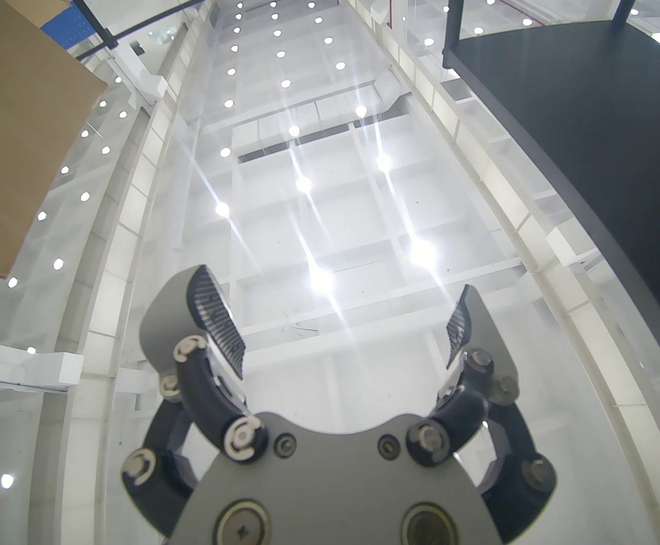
What's the z-distance of the spot at pixel x=324, y=345 from the camera (metres)? Answer: 6.20
Tell me how far into the scene the spot at pixel x=546, y=423 sits, measured from the camera. Answer in metres. Answer: 4.40
Between the spot at pixel x=459, y=173 and the spot at pixel x=353, y=24, which is nearer the lens? Answer: spot at pixel x=459, y=173
